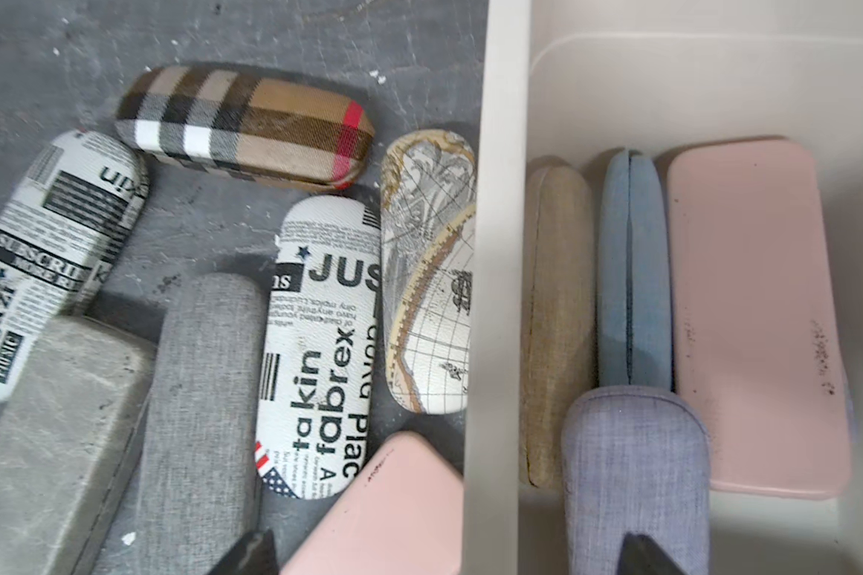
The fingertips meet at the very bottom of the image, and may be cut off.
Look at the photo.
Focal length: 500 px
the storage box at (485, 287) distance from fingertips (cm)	6.2
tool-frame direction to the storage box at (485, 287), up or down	up
